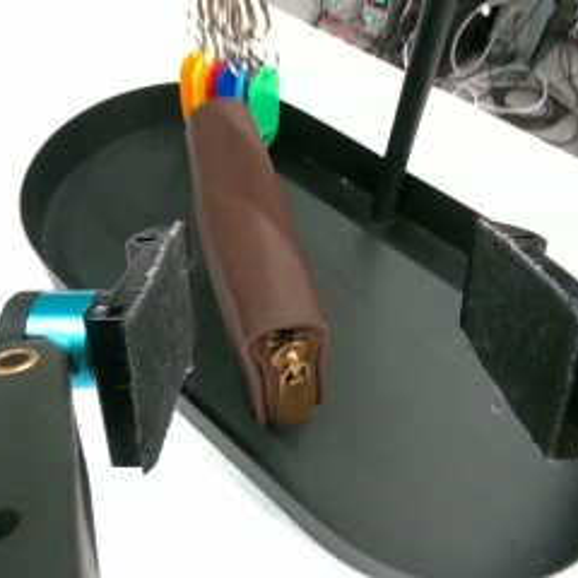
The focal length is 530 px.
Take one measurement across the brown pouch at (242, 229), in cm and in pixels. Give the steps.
Real span ≈ 14.0 cm
Endpoints: (202, 107), (305, 415)
Span in pixels = √((305 − 202)² + (415 − 107)²) = 325 px
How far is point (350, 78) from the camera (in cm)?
36.9
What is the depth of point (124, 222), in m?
0.266
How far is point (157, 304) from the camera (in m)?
0.088
